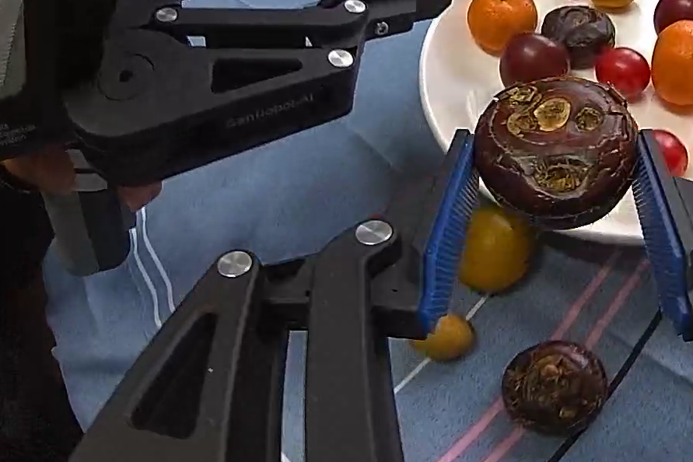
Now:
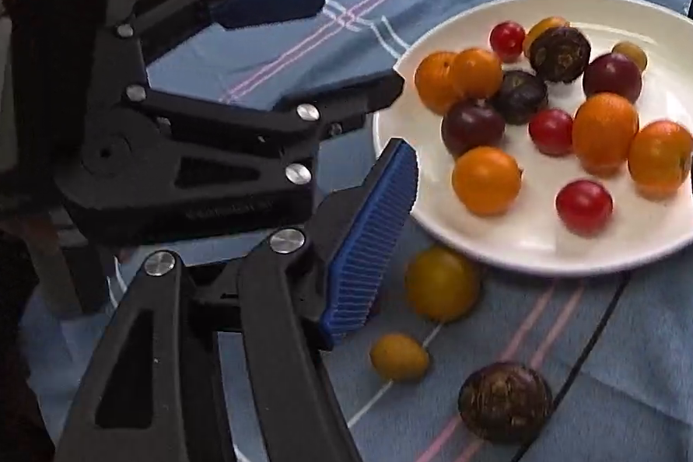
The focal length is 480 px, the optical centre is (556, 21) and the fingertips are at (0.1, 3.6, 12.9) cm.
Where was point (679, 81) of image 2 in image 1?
out of view
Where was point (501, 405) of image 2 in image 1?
[549, 394]
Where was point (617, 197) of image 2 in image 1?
[691, 151]
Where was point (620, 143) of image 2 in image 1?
out of view
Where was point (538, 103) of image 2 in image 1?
[604, 45]
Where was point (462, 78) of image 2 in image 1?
[520, 12]
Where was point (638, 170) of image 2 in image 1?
out of view
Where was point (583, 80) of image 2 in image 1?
[654, 18]
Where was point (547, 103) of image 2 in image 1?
[614, 43]
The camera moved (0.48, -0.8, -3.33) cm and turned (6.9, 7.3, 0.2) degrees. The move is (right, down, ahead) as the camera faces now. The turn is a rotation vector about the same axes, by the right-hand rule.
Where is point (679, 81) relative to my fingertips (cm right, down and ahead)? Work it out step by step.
Match in image 1: out of view, so can't triangulate
Depth by eye ≈ 34.9 cm
Right of the camera ≈ 9.2 cm
Down from the camera ≈ 4.5 cm
From the fingertips = (right, down, depth) - fingertips = (9.2, 4.5, 34.9) - (0.1, 3.6, 12.9) = (9.1, 0.9, 22.0) cm
If I closed now, would that point be between the fingertips? no
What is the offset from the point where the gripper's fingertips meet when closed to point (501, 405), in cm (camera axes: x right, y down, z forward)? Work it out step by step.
Match in image 1: (549, 394)
Lens distortion: too large to triangulate
Depth by eye ≈ 15.5 cm
Right of the camera ≈ -2.4 cm
Down from the camera ≈ 16.4 cm
From the fingertips = (right, down, depth) - fingertips = (-2.4, 16.4, 15.5) - (0.1, 3.6, 12.9) = (-2.5, 12.8, 2.6) cm
If I closed now, would that point be between the fingertips? no
